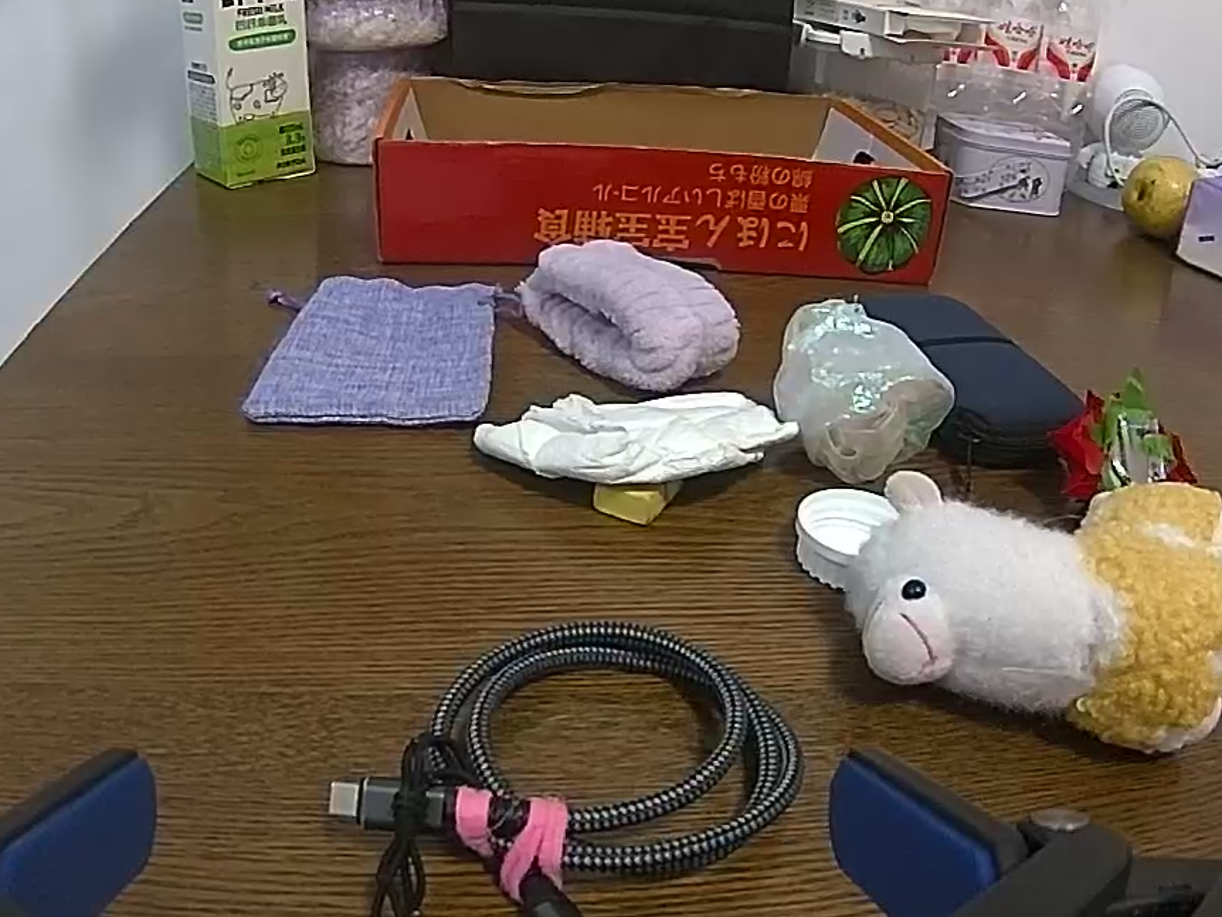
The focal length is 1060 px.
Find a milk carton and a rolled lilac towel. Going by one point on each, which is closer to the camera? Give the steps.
Milk carton: at (247, 27), depth ≈ 66.4 cm
Rolled lilac towel: at (627, 319), depth ≈ 41.9 cm
Comparison: 41.9 < 66.4
Closer to the camera: rolled lilac towel
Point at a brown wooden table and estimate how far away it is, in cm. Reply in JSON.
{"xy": [162, 546], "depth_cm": 34.1}
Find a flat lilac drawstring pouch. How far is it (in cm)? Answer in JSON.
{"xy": [373, 369], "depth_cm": 44.6}
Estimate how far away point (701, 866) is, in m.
0.233
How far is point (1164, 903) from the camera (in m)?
0.079
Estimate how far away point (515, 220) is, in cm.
55.5
